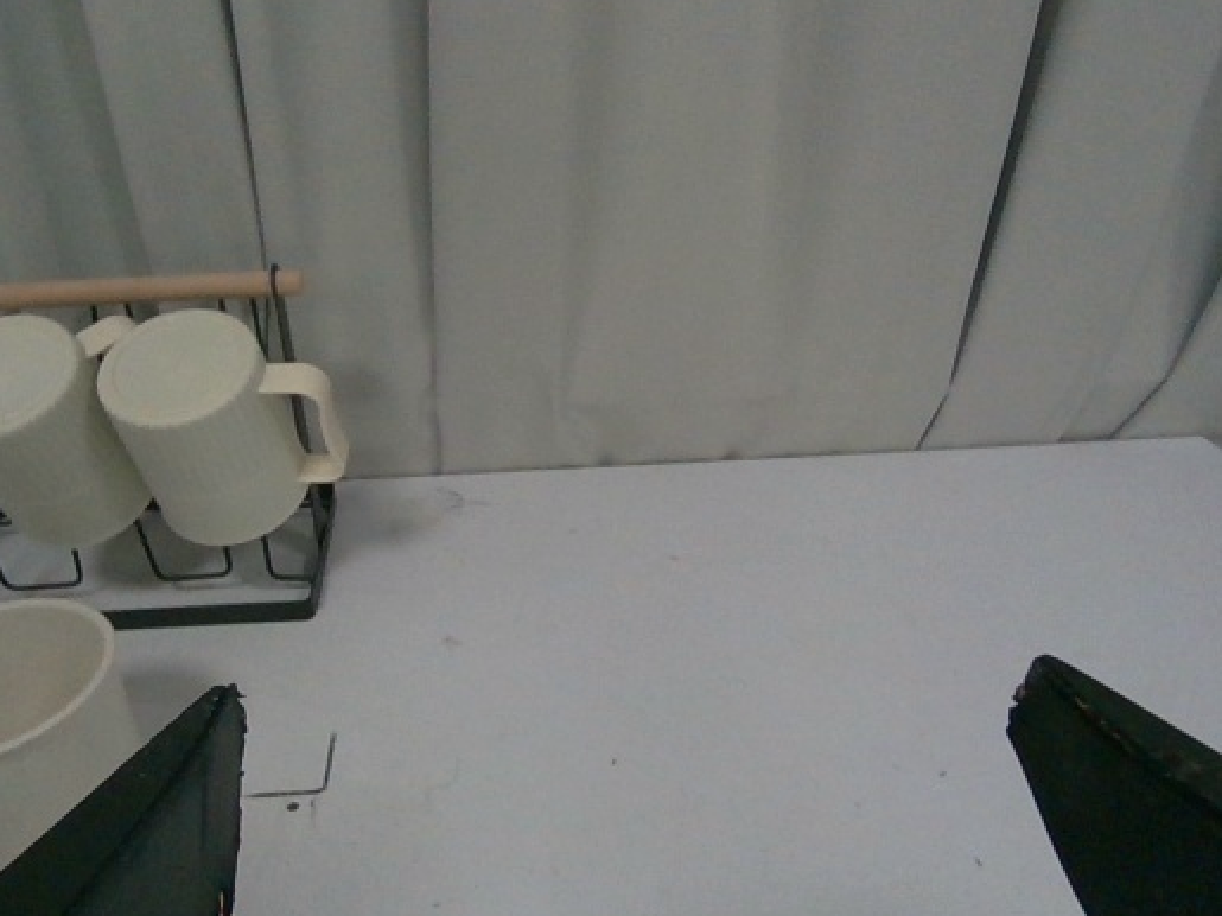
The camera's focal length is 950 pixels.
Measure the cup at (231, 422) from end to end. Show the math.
Actual size ≈ 11.6 cm
Edges: (171, 313), (285, 519)
Size in the image = sqrt((285 - 171)^2 + (519 - 313)^2) = 235 px
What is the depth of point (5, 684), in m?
0.406
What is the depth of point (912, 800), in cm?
40.5
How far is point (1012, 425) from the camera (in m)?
0.650
